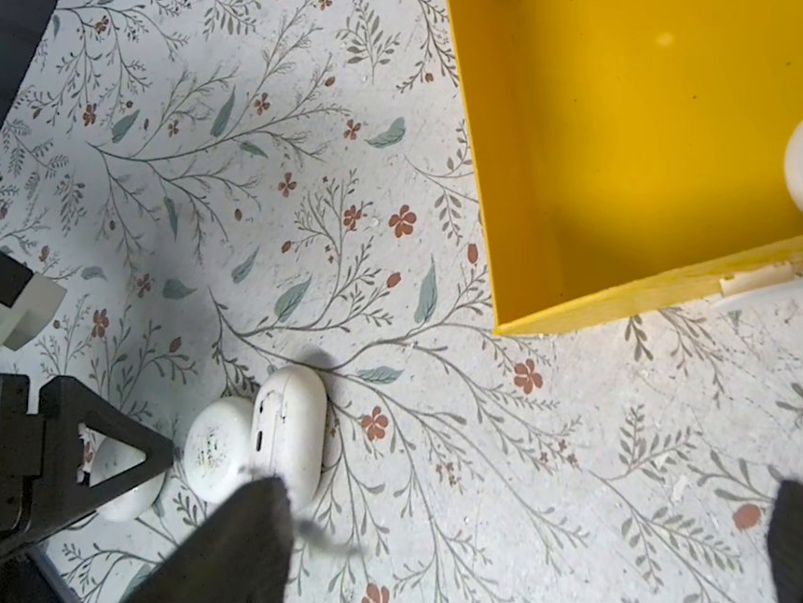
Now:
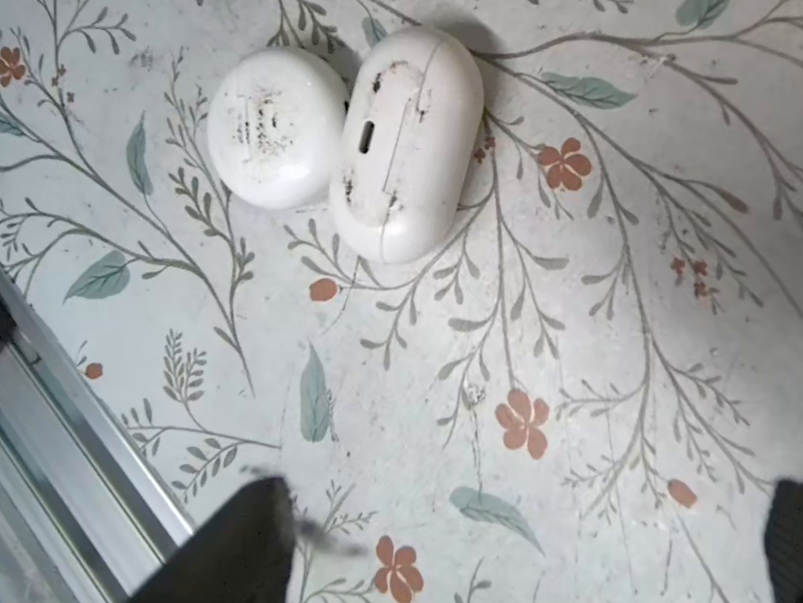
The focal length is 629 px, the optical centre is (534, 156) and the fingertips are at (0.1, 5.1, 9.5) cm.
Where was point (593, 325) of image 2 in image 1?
[403, 524]
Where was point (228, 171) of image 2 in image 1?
[195, 485]
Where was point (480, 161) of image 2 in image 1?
[333, 436]
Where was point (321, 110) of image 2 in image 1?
[240, 431]
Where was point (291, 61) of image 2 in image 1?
[225, 405]
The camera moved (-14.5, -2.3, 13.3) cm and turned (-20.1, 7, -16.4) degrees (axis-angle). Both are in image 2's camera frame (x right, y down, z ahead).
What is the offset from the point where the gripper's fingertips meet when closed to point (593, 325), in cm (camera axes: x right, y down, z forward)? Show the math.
Same point in image 1: (403, 524)
Lens distortion: small
Without the rotation = (403, 524) rotated by (20.1, -7, 16.4) degrees = (279, 224)
Disparity in x = 279 - 593 = -314 px
Pixels from centre = 279 - 534 = -255 px
Depth = (focal length * move right - pixels from centre * move ahead) / disparity = (629 * (-14.5) - (-255) * 13.3) / (-314) = (-9120.5 - (-3391.5)) / (-314) = -5729 / (-314) = 18.2 cm
Right of the camera ≈ 1.7 cm
Down from the camera ≈ 4.6 cm
From the fingertips = (right, down, depth) - fingertips = (1.7, 4.6, 18.2) - (0.1, 5.1, 9.5) = (1.6, -0.5, 8.7) cm
Is that point where the fingertips would close? no
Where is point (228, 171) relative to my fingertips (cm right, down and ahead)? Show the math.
Same point in image 1: (195, 485)
Lens distortion: small
Without the rotation = (195, 485) rotated by (20.1, -7, 16.4) degrees = (75, 142)
Disparity in x = 75 - 228 = -153 px
Pixels from centre = 75 - 534 = -459 px
Depth = (focal length * move right - pixels from centre * move ahead) / disparity = (629 * (-14.5) - (-459) * 13.3) / (-153) = (-9120.5 - (-6104.7)) / (-153) = -3015.8 / (-153) = 19.7 cm
Right of the camera = (x - centre x) * depth / focal length = (228 - 534) * 19.7 / 629 = -9.6 cm
Down from the camera = (y - centre y) * depth / focal length = (171 - 156) * 19.7 / 629 = 0.5 cm
From the fingertips = (right, down, depth) - fingertips = (-9.6, 0.5, 19.7) - (0.1, 5.1, 9.5) = (-9.7, -4.6, 10.2) cm
Is that point where the fingertips would close? no
